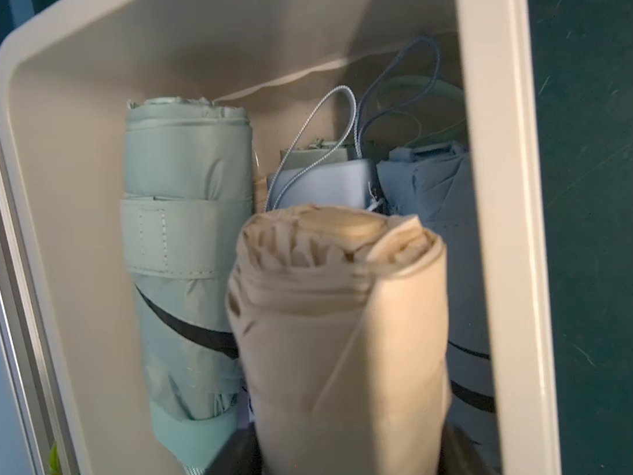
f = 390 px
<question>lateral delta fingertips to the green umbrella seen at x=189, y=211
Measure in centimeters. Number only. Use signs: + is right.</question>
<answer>-6.3</answer>
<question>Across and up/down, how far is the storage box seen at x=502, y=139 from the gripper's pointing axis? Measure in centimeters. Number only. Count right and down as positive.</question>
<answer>(3.5, -6.2)</answer>
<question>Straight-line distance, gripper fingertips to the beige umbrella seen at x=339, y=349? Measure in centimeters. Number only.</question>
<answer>3.7</answer>
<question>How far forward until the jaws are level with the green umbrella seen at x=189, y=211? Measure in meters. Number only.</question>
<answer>0.077</answer>
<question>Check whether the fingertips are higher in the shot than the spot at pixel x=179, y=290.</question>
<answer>no</answer>
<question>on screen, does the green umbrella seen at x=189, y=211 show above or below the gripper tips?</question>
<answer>above</answer>
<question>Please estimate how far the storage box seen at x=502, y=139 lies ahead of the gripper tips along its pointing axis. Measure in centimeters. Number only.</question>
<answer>2.2</answer>
